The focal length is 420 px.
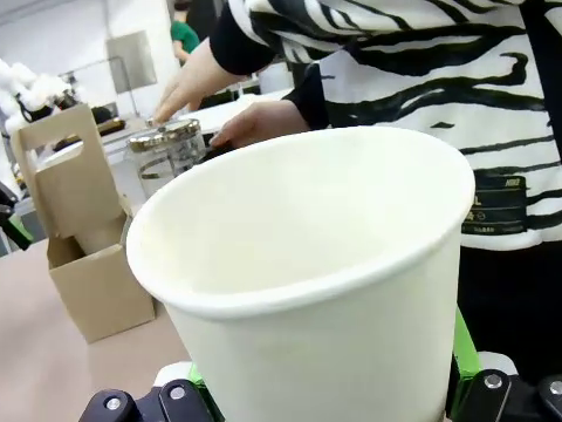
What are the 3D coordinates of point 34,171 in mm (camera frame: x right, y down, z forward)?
(-263, -41, 402)

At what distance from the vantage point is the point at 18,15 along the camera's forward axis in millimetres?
4818

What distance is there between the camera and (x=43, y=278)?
1.888 ft

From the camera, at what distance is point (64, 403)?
31.9 cm

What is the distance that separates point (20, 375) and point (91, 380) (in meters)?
0.103

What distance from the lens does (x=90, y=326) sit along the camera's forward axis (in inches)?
15.64

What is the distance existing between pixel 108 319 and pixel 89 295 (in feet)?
0.107

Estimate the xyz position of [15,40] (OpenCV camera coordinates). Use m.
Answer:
(-3.795, -2.389, 4.898)

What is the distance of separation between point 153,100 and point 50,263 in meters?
6.088

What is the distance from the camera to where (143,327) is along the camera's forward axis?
0.410 metres

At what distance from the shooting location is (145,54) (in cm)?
579.4

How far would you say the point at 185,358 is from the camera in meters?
0.355

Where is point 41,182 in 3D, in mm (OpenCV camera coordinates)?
(-258, -31, 409)

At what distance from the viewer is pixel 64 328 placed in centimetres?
43.4

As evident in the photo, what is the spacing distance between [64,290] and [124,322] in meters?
0.071

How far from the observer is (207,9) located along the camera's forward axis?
598.7cm

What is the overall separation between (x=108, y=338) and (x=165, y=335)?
0.071 meters
